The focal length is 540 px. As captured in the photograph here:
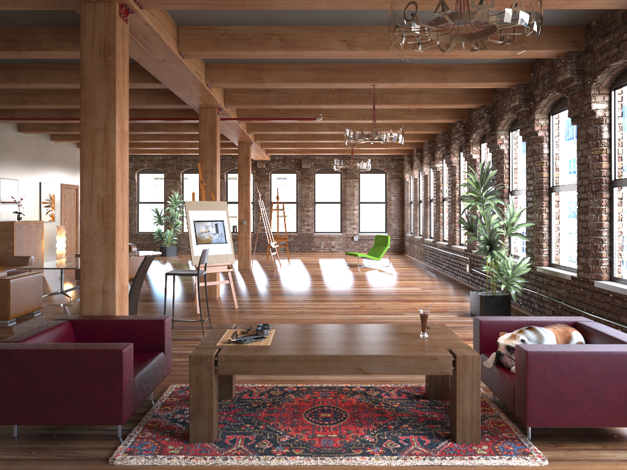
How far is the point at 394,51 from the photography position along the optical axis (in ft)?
10.3

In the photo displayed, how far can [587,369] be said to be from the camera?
3.16 meters

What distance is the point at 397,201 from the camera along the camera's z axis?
17.9m

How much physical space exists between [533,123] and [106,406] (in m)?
6.14

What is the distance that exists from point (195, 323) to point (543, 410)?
15.2 feet

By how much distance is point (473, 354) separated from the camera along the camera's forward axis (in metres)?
3.27

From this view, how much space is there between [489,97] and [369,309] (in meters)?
3.92

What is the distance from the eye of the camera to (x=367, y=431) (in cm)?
343

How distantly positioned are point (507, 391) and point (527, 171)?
4.66m

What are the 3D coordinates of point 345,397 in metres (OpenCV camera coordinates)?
(0.24, 1.40, 4.05)

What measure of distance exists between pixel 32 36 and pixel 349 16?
338cm

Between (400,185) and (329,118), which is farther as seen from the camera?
(400,185)

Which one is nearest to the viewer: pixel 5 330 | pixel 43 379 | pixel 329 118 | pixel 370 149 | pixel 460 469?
pixel 460 469

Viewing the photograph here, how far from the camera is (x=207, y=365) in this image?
3.25 m

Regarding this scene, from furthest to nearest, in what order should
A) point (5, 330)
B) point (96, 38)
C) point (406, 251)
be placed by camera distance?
point (406, 251) → point (5, 330) → point (96, 38)

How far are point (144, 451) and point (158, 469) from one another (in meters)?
0.23

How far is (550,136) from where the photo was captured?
23.2ft

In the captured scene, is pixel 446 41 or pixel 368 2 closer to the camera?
pixel 446 41

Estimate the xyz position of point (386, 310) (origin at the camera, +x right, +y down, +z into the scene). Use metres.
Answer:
(1.03, 1.43, 7.72)

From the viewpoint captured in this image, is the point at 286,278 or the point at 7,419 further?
the point at 286,278

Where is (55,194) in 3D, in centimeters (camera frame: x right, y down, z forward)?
(-637, -39, 1339)

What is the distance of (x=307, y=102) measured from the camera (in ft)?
28.6

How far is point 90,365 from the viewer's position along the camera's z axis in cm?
319
